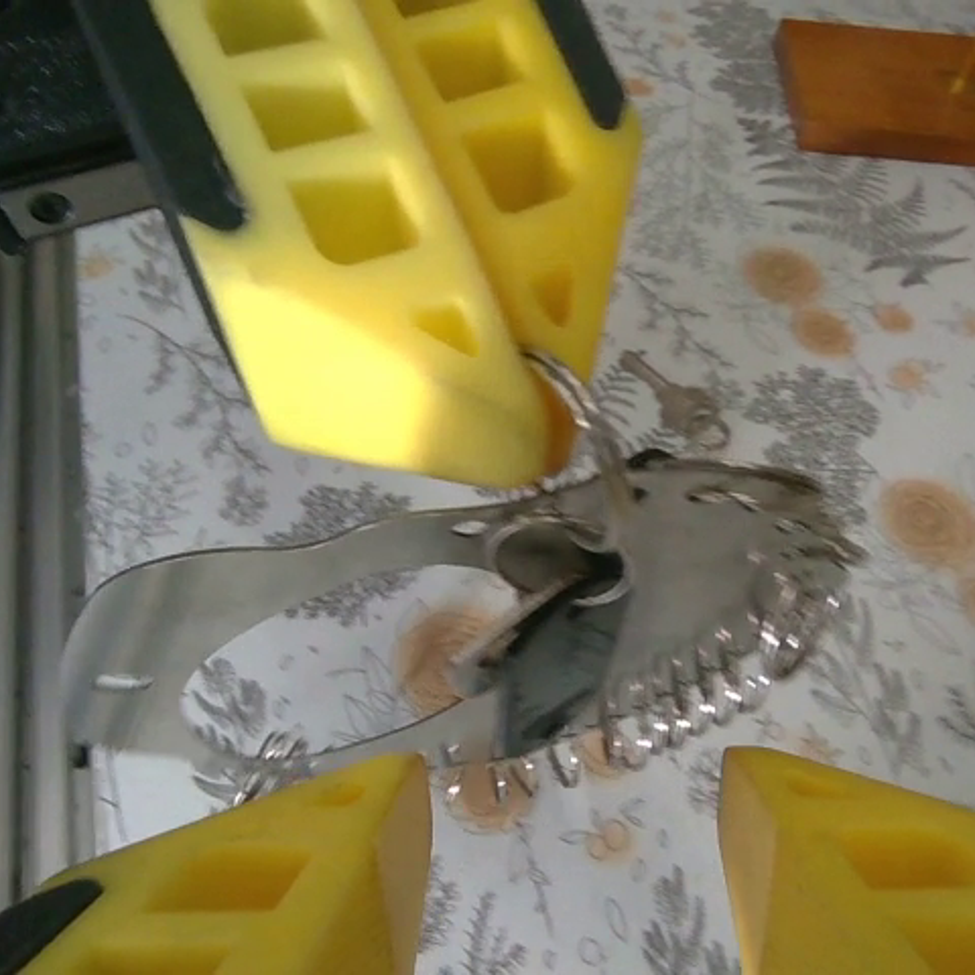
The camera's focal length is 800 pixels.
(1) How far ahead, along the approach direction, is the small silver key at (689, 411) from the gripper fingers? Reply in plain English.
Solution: The approach depth from the fingertips to the small silver key at (689, 411) is about 25.1cm.
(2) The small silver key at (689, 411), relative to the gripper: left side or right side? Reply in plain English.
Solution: With respect to the fingers, the small silver key at (689, 411) is located on the right.
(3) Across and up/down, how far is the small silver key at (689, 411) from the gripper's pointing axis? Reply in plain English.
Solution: The in-plane displacement from the gripper axis to the small silver key at (689, 411) amounts to 5.3cm right and 4.3cm down.
